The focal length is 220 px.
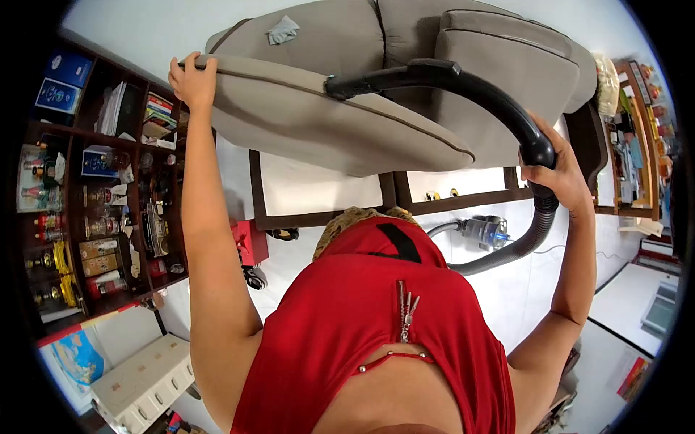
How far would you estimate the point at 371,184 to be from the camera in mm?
1180

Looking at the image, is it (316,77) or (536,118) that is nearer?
(536,118)

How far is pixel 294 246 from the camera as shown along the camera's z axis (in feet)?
4.760

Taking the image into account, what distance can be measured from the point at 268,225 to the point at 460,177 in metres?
1.167

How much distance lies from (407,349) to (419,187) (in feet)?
3.590

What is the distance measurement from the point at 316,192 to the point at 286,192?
0.173 metres

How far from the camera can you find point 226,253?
28.2 cm

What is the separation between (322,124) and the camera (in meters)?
0.473

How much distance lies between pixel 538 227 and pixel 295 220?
115.0 cm

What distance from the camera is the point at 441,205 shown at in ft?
3.913

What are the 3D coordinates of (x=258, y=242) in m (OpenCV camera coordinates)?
(-0.569, 0.237, 1.319)

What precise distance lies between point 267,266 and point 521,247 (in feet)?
4.945

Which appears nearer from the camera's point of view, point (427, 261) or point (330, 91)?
point (427, 261)

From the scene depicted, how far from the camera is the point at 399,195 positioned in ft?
3.876

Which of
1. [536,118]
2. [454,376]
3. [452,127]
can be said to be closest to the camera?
[454,376]

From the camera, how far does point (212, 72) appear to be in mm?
301

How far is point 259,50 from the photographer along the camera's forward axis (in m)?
0.682

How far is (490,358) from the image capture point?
170 millimetres

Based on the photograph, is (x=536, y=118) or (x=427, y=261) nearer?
(x=536, y=118)

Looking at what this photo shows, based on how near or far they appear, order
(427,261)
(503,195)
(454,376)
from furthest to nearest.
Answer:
1. (503,195)
2. (427,261)
3. (454,376)

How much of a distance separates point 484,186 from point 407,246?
1.054 metres

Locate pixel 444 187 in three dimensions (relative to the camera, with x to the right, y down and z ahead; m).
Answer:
(0.542, -0.098, 1.171)

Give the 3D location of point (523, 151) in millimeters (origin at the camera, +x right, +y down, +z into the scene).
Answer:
(216, -67, 206)
